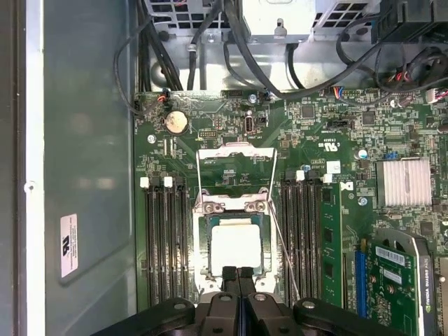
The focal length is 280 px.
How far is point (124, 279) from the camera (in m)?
0.228
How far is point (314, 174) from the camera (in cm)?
24.1
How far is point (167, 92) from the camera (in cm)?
24.2
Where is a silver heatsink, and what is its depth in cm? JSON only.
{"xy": [403, 181], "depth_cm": 25.2}
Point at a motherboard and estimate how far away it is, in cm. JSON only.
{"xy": [311, 192], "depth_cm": 25.4}
